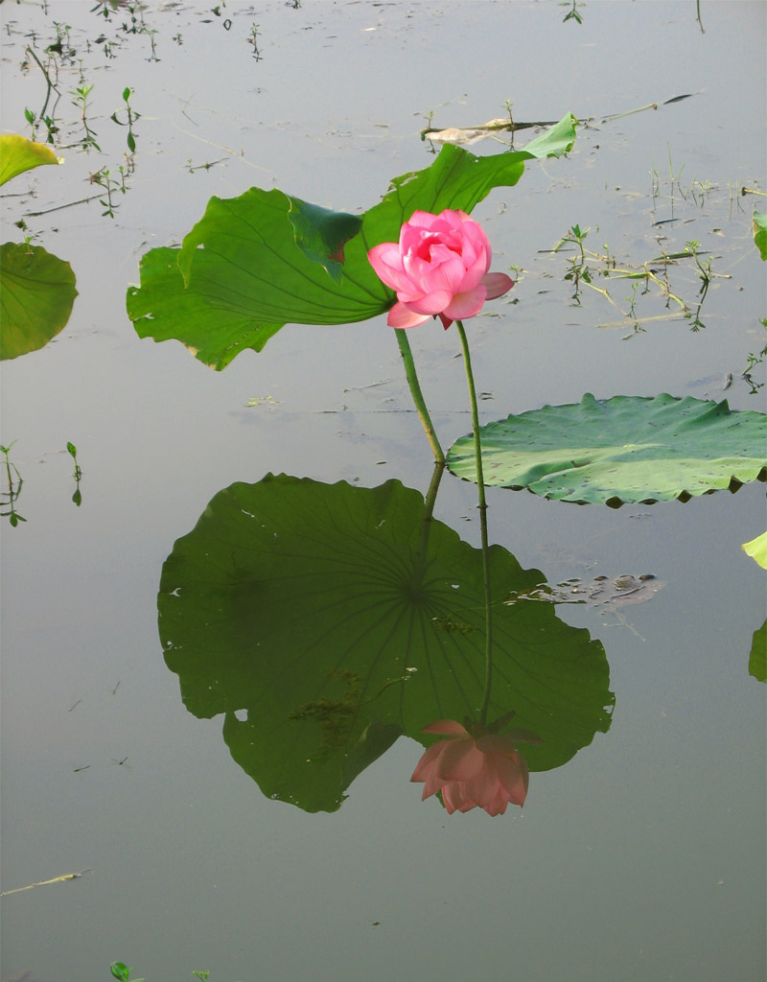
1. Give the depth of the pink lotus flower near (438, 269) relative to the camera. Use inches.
I'd say 70.6 in.
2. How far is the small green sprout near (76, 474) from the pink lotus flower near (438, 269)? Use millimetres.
674 mm
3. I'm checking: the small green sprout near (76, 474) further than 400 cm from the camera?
No.
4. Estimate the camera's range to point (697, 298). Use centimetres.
Maybe 255.5 cm.
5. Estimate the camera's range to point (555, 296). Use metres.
Close to 2.598 m.
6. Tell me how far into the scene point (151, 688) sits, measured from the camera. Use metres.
1.814 m or so.
